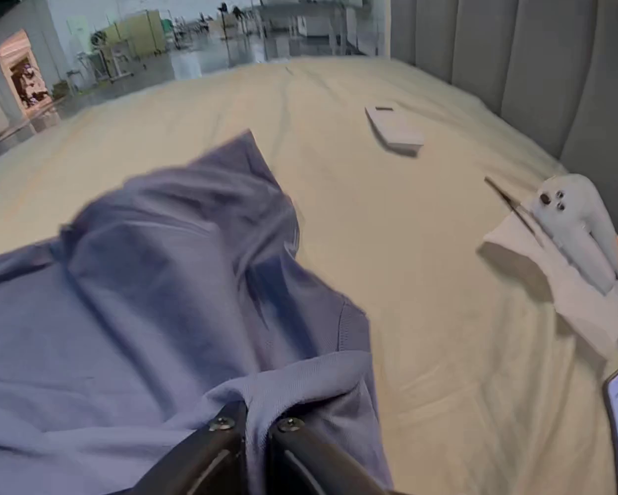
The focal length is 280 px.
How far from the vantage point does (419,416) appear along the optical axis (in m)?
0.125

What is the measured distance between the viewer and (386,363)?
146mm

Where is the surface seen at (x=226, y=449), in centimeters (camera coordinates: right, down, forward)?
(-2.2, 5.7, 6.3)

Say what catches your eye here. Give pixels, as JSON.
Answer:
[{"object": "padded headboard", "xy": [553, 59]}]

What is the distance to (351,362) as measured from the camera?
0.121 metres

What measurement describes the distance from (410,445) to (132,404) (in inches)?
6.00

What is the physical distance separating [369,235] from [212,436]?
176 millimetres

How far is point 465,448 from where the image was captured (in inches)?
4.35

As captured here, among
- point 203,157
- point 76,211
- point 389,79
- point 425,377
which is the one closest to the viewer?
point 425,377

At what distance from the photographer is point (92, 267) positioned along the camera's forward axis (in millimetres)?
154

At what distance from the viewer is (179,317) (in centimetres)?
13.7

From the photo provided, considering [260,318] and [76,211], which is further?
[76,211]

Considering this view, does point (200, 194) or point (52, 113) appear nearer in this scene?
point (200, 194)

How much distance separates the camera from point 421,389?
0.135 meters

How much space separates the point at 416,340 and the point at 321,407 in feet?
0.258

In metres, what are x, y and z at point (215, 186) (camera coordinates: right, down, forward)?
(-0.065, -0.044, 0.190)

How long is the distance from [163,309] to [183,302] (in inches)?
0.63

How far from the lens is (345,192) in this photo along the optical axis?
25.0 centimetres
